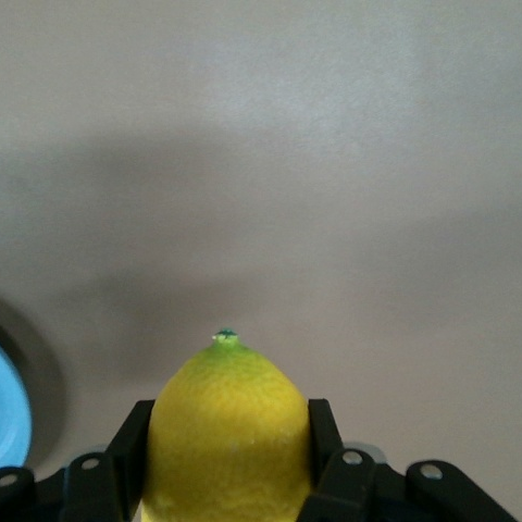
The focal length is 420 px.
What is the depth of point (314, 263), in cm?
31.0
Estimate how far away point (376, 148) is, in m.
0.289
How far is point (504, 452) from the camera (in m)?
0.373
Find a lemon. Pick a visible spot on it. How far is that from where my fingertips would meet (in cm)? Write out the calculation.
Where the fingertips would meet: pixel (232, 416), depth ≈ 16.4 cm
Lemon: pixel (230, 440), depth ≈ 12.3 cm
Forward = object depth − fingertip depth = 12.3 − 16.4 = -4.1 cm
Right of the fingertips ≈ 0.2 cm
Down from the fingertips ≈ -0.7 cm
Distance = √(forward² + right² + down²) = √((-4.1)² + 0.2² + (-0.7)²) = 4.2 cm
